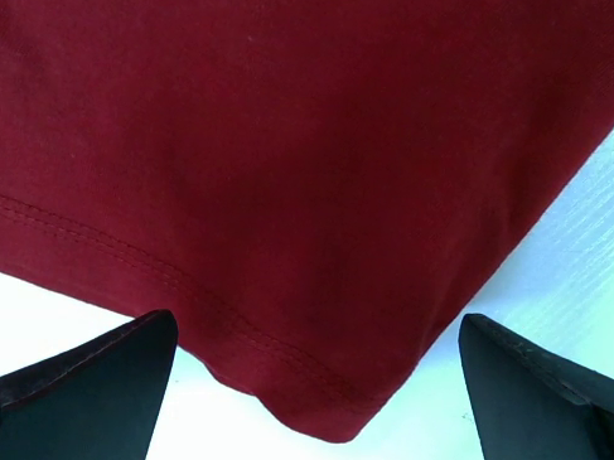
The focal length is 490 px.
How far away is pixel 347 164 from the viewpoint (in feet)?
0.427

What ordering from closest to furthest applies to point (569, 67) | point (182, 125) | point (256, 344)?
1. point (569, 67)
2. point (182, 125)
3. point (256, 344)

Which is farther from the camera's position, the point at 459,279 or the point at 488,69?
the point at 459,279

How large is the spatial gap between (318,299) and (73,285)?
8.1 cm

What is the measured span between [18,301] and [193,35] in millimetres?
118

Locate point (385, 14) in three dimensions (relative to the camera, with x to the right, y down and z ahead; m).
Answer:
(0.018, -0.048, 0.113)

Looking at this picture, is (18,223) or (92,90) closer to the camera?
(92,90)

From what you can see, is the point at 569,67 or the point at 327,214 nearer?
the point at 569,67

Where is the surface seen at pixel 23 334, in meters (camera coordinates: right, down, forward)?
(-0.105, 0.039, 0.186)

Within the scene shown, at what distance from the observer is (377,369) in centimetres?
15.3

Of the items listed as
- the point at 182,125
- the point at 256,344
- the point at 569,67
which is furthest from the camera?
the point at 256,344

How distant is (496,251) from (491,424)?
47 mm

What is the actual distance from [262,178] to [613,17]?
3.55 inches

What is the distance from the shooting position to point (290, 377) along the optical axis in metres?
0.155

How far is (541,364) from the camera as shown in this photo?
0.097m

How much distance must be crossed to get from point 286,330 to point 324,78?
0.075 meters

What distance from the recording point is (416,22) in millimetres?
113

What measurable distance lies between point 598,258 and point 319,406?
9.7 cm

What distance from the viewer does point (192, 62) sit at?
12.7 cm

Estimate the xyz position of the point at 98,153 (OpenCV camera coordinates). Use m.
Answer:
(-0.058, -0.021, 0.143)

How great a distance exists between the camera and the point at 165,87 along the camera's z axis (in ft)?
0.431

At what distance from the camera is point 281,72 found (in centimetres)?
12.3

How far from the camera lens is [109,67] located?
0.432ft
